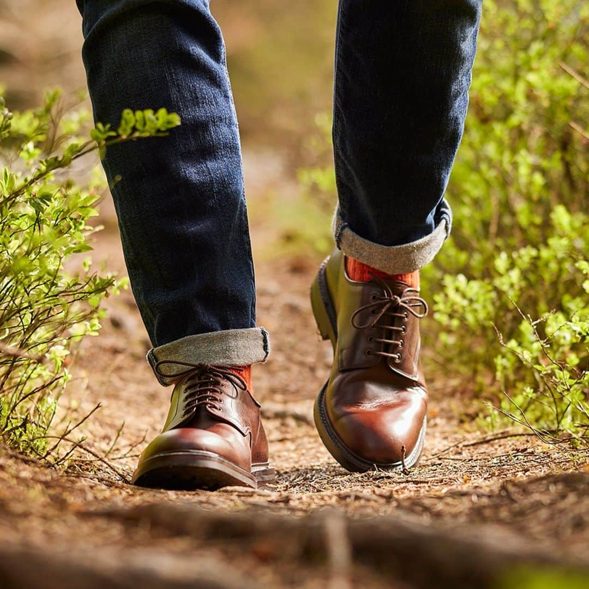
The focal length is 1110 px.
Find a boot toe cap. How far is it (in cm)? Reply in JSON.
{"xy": [198, 445], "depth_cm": 98.7}
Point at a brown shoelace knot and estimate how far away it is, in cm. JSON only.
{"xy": [202, 383], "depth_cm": 105.3}
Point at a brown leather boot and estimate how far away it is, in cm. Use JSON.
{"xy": [371, 370], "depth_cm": 116.6}
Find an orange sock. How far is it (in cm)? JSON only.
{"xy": [370, 272], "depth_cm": 119.3}
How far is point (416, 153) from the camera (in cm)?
110.8
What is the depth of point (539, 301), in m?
1.51
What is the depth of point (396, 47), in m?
1.07
